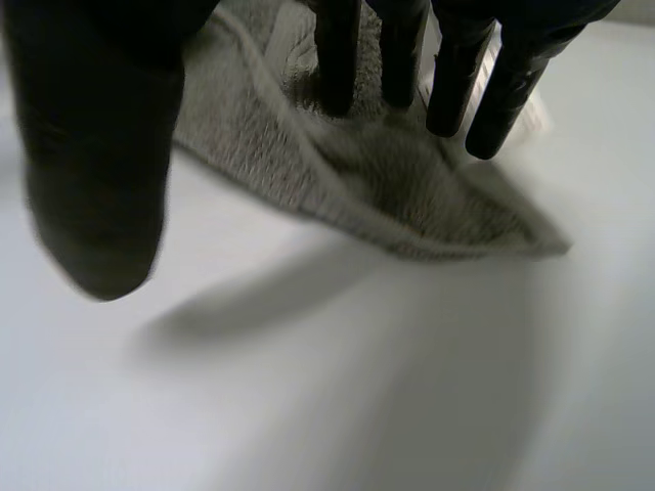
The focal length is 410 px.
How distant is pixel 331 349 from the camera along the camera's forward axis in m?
0.262

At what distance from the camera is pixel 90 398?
252 millimetres

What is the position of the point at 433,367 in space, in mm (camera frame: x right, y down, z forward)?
(67, 77, 248)

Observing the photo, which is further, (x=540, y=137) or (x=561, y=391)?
(x=540, y=137)

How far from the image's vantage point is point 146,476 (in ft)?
0.732

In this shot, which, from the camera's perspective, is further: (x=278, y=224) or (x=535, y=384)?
(x=278, y=224)

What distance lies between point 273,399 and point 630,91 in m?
0.463

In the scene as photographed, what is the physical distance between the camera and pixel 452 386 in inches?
9.42

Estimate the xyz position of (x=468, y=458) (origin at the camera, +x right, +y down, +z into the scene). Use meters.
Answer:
(0.077, 0.116, 0.215)

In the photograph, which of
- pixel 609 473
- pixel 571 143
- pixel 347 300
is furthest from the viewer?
pixel 571 143

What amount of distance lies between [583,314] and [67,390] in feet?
1.121

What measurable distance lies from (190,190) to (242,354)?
168 mm

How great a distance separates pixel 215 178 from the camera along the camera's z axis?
36.9cm

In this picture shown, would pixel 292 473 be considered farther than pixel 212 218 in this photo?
No

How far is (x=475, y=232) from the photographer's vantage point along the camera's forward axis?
0.306 m

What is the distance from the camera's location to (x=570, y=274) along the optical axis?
0.286 meters

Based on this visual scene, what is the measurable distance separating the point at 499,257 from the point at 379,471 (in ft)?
0.565

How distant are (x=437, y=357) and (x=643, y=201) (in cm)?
22.9

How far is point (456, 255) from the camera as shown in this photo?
0.987 feet

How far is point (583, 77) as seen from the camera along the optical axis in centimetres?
43.2

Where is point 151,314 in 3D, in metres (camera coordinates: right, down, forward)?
(-0.123, 0.052, 0.287)

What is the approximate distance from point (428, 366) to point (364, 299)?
0.204ft

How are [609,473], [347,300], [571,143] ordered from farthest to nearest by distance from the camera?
[571,143]
[347,300]
[609,473]
